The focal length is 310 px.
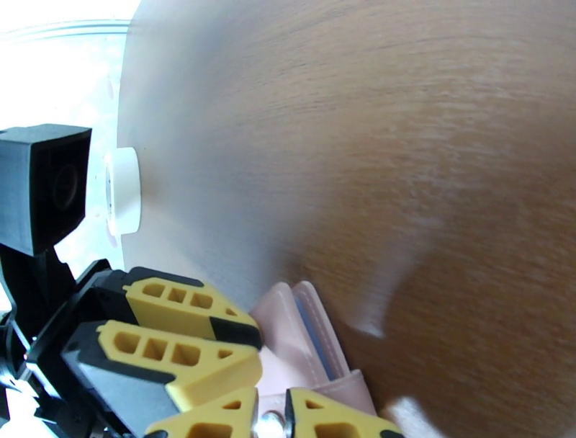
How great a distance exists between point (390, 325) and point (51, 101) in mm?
676

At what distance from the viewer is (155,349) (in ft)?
0.32

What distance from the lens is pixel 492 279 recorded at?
0.06 m

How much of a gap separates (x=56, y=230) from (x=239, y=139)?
0.10 m

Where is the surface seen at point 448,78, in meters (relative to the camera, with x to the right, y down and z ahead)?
(0.044, -0.043, 0.062)

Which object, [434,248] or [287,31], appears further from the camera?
[287,31]

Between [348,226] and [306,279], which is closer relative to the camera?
[348,226]

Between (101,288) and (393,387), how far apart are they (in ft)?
0.41

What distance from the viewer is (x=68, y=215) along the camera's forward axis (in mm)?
97

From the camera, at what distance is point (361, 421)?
66mm

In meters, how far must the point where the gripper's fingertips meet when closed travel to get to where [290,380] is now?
0.02

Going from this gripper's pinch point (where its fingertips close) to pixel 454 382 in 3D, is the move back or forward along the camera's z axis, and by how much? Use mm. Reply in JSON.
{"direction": "back", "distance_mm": 17}

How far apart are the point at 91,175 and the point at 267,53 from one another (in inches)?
21.92

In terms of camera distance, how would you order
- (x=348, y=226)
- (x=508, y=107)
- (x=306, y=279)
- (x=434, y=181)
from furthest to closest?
(x=306, y=279), (x=348, y=226), (x=434, y=181), (x=508, y=107)

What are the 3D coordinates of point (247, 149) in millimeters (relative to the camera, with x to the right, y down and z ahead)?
(-17, -43, 141)

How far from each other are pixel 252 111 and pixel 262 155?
2.3cm

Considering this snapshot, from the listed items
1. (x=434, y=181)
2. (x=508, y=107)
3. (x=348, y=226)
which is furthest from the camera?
(x=348, y=226)

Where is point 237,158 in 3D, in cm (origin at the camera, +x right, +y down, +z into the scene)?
(-2.3, -4.1, 14.9)

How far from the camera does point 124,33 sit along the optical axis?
461 mm

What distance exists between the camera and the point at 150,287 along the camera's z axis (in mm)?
128

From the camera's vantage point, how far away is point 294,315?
0.11 m

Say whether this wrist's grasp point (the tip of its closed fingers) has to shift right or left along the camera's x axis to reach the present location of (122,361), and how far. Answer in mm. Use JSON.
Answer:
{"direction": "left", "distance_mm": 56}

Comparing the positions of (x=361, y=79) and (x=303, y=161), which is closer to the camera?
(x=361, y=79)

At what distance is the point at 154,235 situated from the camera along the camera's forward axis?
304 millimetres

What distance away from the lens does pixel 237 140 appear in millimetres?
147

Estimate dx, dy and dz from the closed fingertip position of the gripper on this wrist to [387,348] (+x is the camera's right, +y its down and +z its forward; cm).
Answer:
(3.3, -1.2, 0.3)

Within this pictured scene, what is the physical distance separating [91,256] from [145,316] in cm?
55.1
